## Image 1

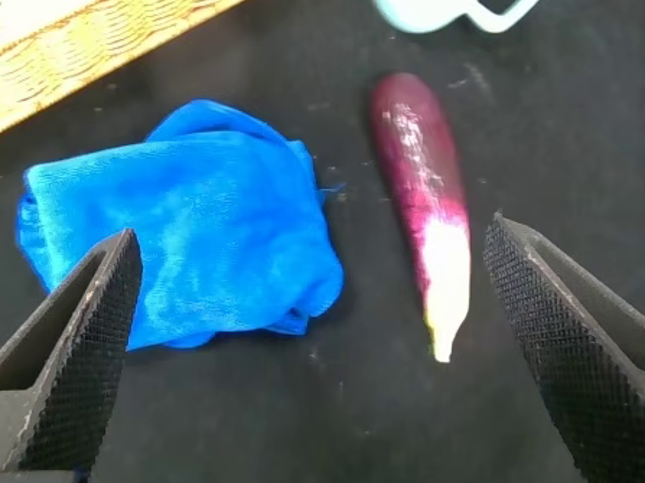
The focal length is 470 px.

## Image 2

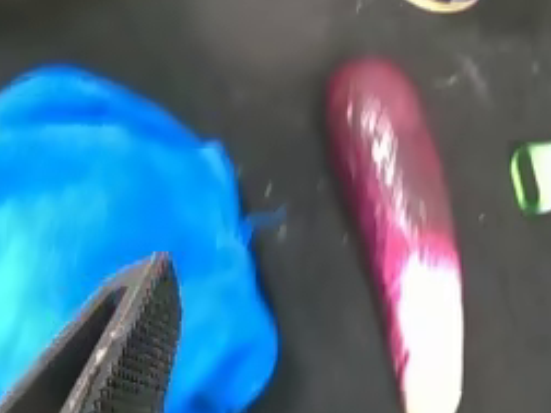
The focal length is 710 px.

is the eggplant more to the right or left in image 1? right
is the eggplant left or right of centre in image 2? right
